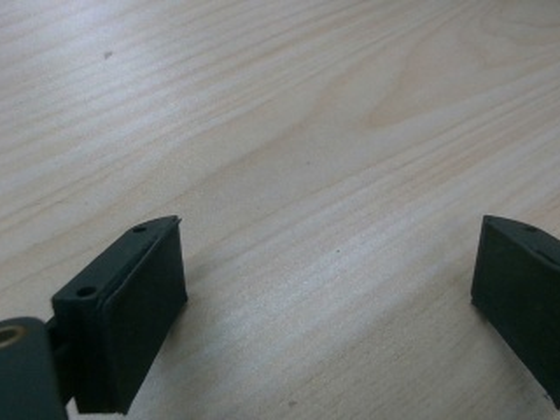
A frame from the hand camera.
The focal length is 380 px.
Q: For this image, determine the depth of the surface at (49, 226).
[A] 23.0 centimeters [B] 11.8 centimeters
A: [B]
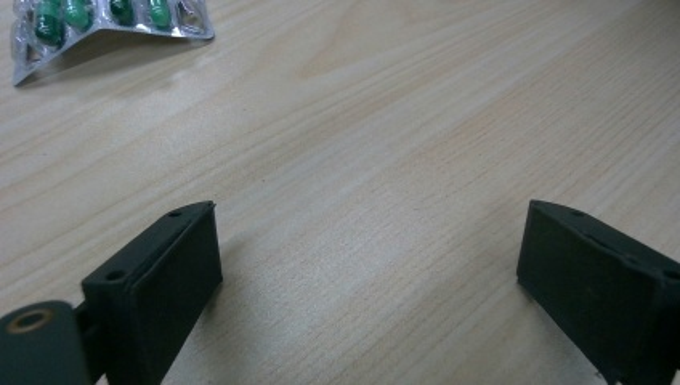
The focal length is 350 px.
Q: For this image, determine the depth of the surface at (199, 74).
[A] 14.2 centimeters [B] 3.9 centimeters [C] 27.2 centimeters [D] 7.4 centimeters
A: [A]
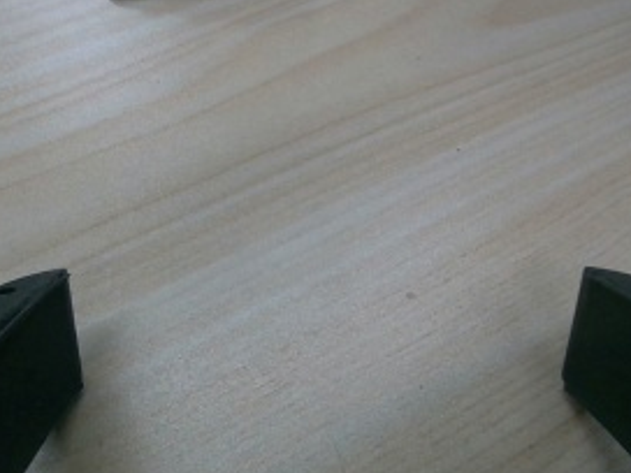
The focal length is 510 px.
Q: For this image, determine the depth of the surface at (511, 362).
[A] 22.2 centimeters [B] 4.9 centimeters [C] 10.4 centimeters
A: [C]
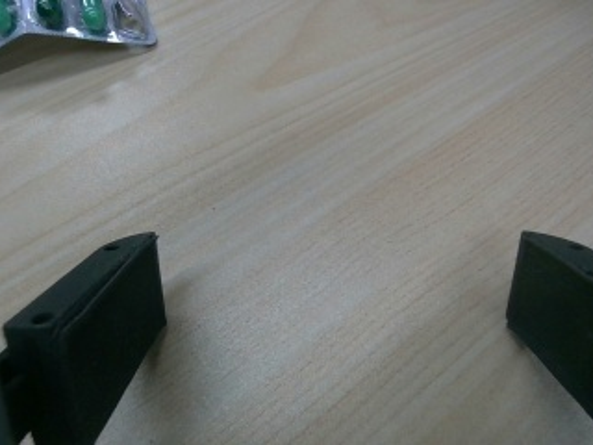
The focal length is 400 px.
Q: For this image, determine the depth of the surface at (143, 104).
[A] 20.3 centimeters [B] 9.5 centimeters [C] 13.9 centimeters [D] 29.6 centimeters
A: [C]
